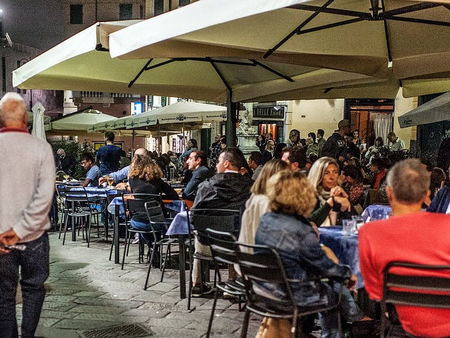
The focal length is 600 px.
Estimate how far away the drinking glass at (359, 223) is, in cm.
486.3
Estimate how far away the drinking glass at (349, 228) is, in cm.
474.6
